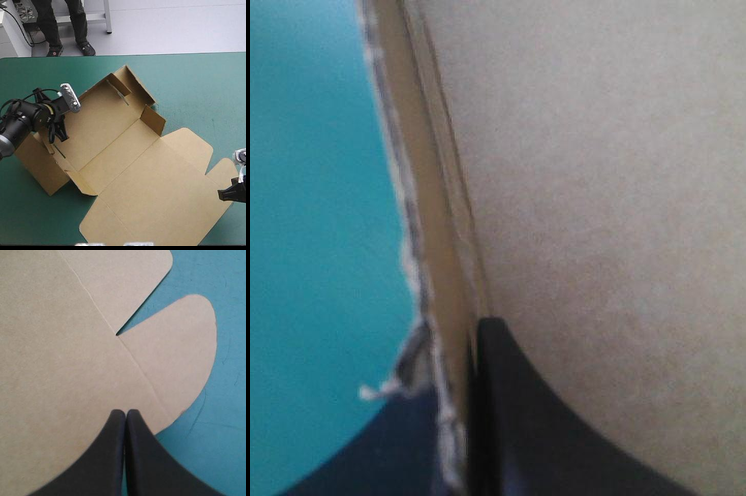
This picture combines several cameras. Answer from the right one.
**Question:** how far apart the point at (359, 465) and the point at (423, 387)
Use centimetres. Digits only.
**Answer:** 2.2

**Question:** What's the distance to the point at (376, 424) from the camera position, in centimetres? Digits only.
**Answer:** 7.6

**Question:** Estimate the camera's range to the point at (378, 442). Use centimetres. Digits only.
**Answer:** 7.1

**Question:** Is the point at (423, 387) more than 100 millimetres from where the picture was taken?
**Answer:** No.

